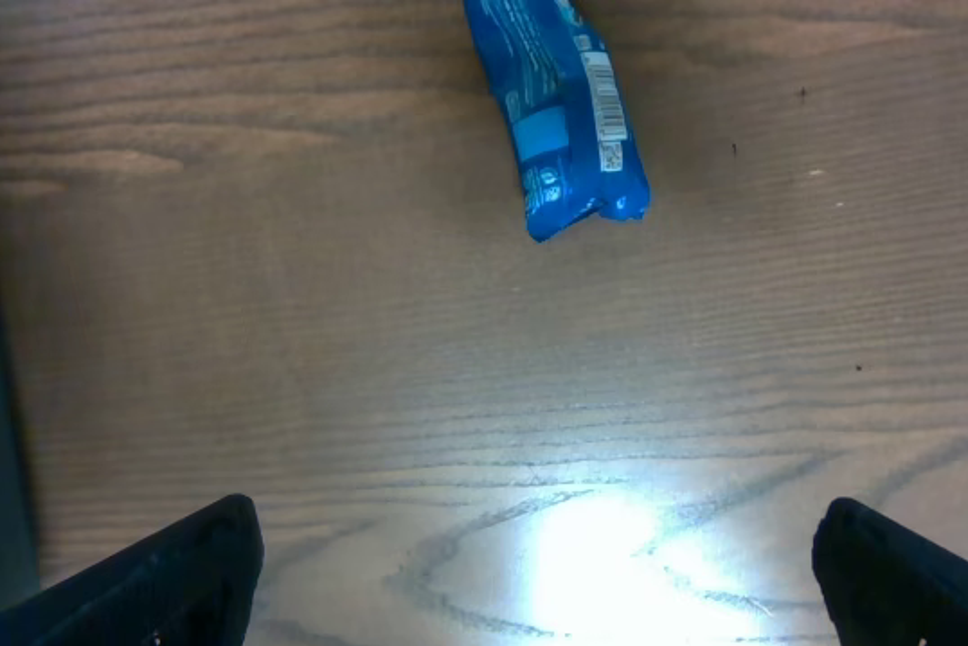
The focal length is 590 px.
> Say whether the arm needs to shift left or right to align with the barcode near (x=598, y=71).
Right
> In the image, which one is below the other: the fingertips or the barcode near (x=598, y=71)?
The fingertips
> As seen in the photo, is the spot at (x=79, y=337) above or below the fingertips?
Above
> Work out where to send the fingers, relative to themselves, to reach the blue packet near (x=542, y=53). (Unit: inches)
0.2 in right; 2.7 in up; 7.3 in forward
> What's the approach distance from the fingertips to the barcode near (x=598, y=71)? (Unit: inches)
7.2 in
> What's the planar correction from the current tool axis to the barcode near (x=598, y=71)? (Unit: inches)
1.0 in right; 2.4 in up
